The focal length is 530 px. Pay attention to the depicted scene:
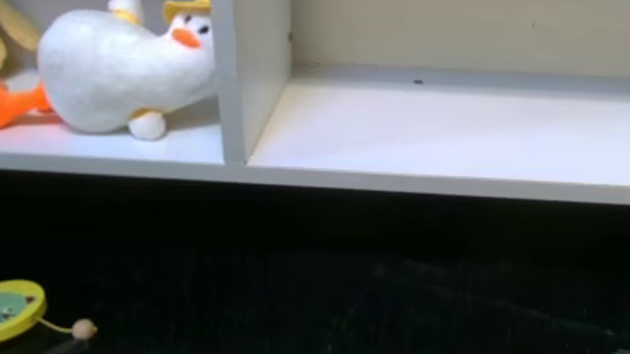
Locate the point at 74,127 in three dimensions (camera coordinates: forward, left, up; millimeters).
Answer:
(355, 157, 32)

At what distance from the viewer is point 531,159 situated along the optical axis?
0.319 metres

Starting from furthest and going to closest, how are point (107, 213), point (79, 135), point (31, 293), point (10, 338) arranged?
point (107, 213) → point (79, 135) → point (31, 293) → point (10, 338)

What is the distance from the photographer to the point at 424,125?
367 millimetres

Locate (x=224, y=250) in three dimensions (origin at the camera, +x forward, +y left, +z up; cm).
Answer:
(39.2, 6.6, -5.5)

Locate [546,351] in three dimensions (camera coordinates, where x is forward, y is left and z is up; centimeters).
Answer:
(29.8, -13.7, -10.3)

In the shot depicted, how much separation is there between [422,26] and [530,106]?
0.119 metres

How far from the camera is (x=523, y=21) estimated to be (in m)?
0.440

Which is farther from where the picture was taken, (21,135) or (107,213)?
(107,213)

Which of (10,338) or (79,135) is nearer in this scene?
(10,338)

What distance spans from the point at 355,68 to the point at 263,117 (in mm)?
152

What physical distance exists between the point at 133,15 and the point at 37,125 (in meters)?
0.100

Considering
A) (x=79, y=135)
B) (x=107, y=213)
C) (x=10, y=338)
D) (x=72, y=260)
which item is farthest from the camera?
(x=107, y=213)

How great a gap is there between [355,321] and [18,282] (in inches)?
8.42

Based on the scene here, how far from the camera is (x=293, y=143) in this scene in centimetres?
34.1

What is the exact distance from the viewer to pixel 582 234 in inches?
15.75

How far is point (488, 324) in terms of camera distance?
31.9cm

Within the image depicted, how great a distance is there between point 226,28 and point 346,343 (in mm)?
191

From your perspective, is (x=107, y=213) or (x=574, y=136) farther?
(x=107, y=213)

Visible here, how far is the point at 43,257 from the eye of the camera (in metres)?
0.389

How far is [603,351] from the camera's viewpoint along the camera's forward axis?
296mm

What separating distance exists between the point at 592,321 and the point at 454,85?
0.212m

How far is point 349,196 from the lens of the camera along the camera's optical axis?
1.485ft
